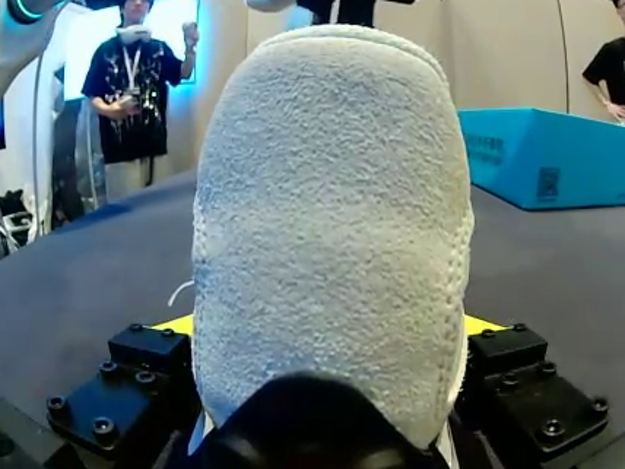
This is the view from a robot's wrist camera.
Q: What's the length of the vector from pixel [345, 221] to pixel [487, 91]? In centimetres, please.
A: About 199.1 cm apart.
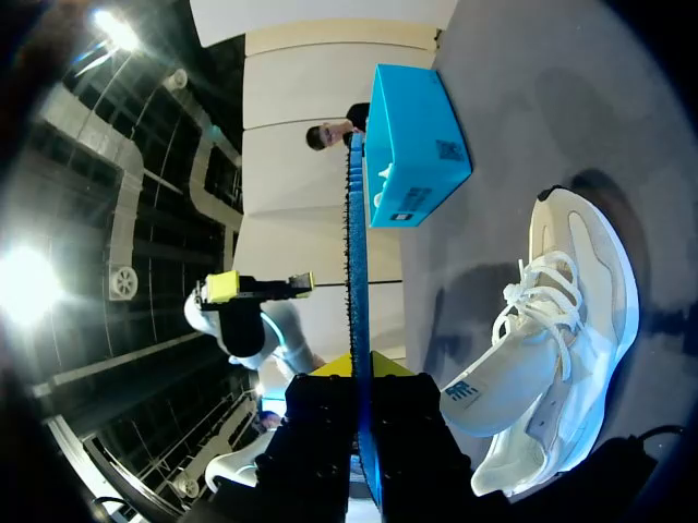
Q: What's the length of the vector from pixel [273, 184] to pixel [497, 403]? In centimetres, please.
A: About 201.6 cm apart.
